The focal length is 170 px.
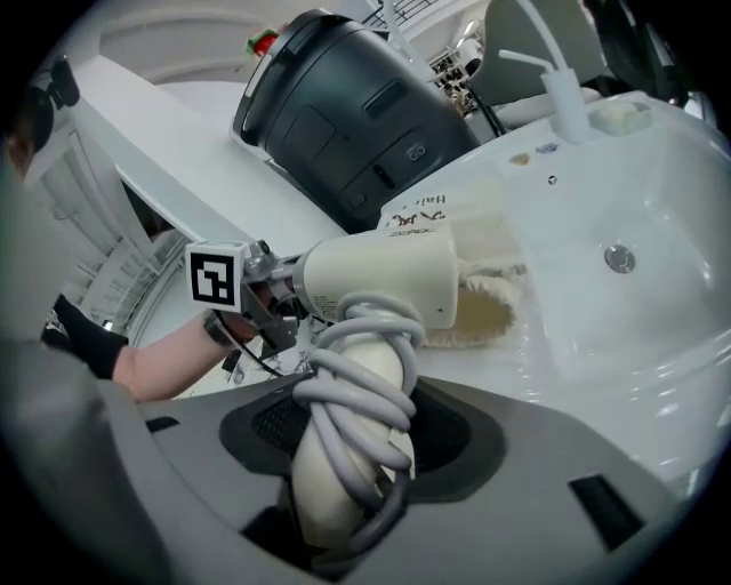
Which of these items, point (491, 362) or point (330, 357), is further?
point (491, 362)

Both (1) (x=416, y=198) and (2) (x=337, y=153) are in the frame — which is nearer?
(1) (x=416, y=198)

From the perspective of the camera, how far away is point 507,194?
192mm

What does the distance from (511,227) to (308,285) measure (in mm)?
235

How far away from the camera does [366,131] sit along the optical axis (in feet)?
1.20

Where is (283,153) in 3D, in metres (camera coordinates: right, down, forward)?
(-0.264, -0.455, 0.457)

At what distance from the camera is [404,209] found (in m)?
0.23

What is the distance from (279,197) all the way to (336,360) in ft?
1.76

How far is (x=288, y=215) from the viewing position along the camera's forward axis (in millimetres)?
458

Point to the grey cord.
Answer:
[367,389]

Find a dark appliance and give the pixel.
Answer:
(342, 103)

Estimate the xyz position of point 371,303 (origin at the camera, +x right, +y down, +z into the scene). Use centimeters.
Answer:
(0.5, 0.7, 9.5)

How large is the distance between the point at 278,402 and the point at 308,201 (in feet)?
1.92

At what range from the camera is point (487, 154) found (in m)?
0.24

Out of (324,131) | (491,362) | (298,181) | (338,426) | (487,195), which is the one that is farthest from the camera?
(298,181)

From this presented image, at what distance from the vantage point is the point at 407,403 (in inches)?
2.73

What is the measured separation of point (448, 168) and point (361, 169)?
0.878 ft

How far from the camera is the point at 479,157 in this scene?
0.25m

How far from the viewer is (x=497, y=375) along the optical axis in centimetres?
14.0
